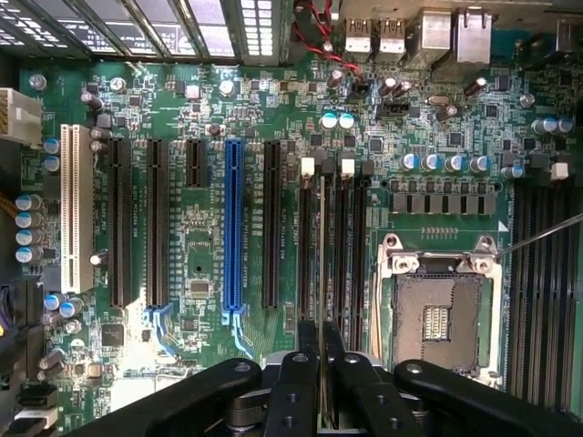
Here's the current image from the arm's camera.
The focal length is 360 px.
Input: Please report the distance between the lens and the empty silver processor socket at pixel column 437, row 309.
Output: 20.4 centimeters
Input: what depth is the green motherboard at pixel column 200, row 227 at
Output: 19.8 centimeters
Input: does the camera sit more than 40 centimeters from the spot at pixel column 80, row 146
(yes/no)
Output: no
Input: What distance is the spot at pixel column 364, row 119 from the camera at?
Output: 19.9 centimeters
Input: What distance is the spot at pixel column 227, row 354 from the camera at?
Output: 20.1 centimeters
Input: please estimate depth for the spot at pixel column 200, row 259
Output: 19.8 centimeters
